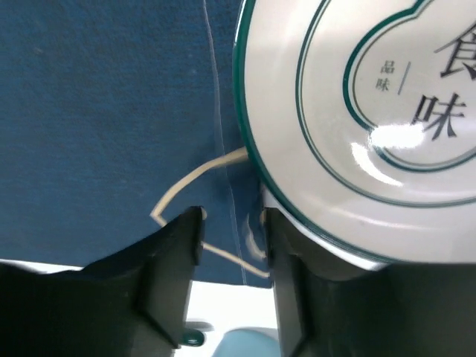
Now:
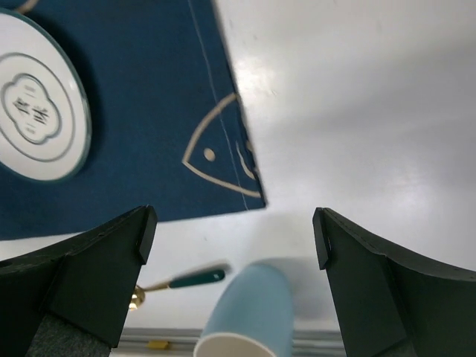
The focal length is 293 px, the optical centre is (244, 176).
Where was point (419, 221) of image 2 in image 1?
out of view
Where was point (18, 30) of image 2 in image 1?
out of view
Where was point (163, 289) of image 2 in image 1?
hidden
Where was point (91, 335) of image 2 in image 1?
on the gripper
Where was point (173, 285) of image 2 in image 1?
hidden
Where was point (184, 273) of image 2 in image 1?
hidden
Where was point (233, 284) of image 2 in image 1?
out of view
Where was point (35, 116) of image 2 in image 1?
out of view
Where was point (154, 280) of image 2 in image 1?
hidden
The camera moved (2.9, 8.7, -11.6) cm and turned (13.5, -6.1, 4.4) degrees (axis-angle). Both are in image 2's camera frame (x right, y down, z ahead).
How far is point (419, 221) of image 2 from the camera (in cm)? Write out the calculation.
Match in image 1: out of view, so can't triangulate
Depth ≈ 25.6 cm
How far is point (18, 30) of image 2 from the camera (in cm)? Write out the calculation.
Match in image 1: out of view, so can't triangulate
Depth ≈ 28.0 cm
